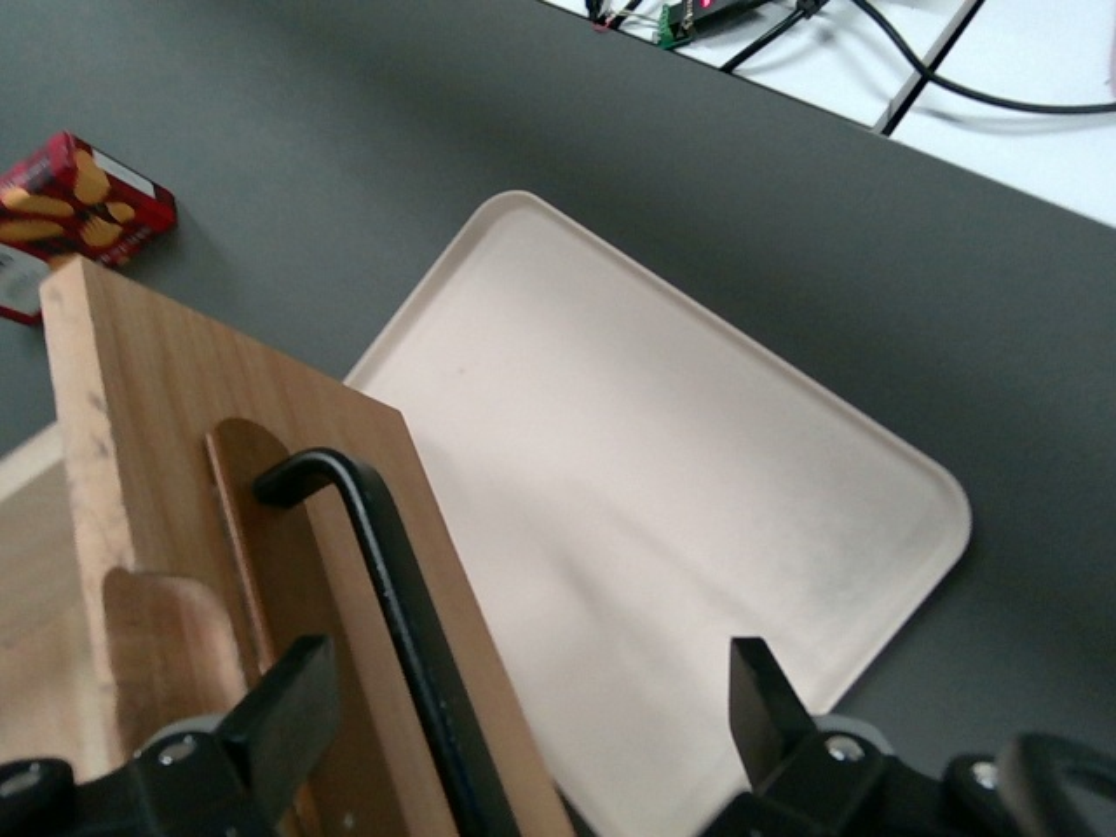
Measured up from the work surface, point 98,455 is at 0.286 m.
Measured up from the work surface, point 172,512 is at 0.273 m.
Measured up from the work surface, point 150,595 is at 0.279 m.
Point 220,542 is 0.261 m above the work surface.
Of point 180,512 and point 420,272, point 180,512 is higher.
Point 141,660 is 0.284 m above the work surface.
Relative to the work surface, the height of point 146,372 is 0.270 m.
